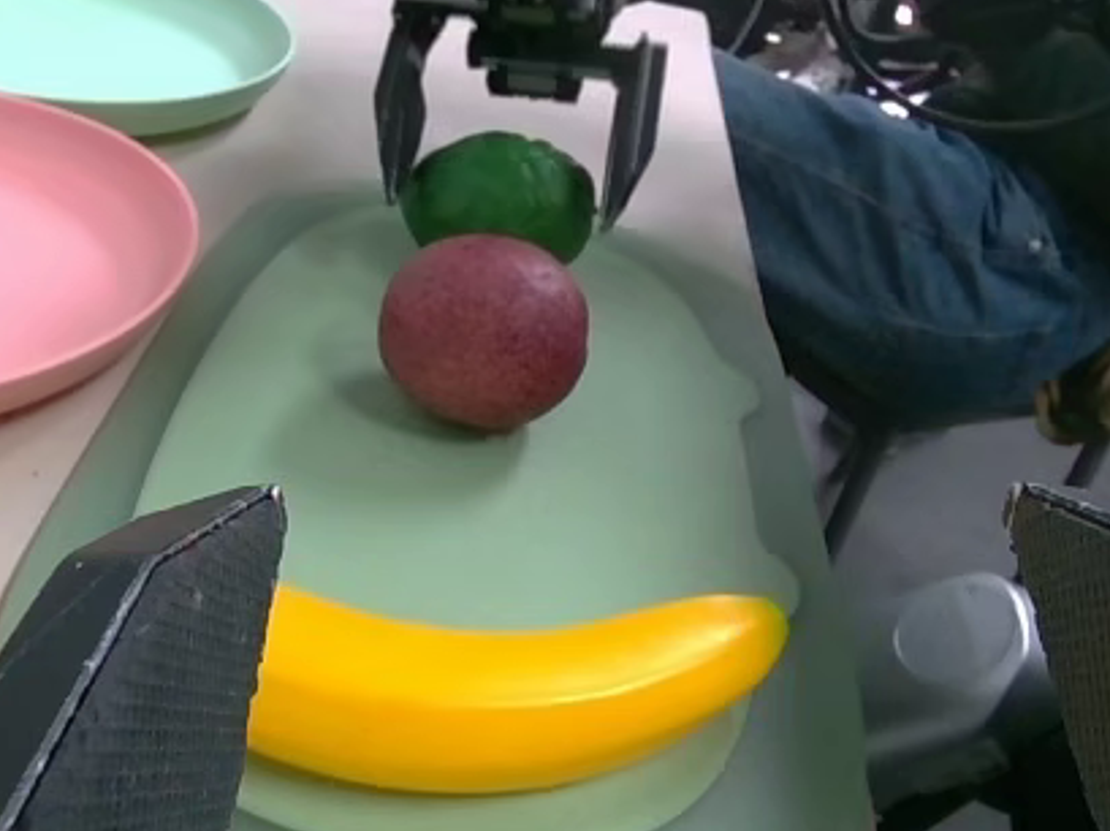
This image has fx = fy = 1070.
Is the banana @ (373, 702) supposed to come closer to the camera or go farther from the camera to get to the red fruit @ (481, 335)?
farther
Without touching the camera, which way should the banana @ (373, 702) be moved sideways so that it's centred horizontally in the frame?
right
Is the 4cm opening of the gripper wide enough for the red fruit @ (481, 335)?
no
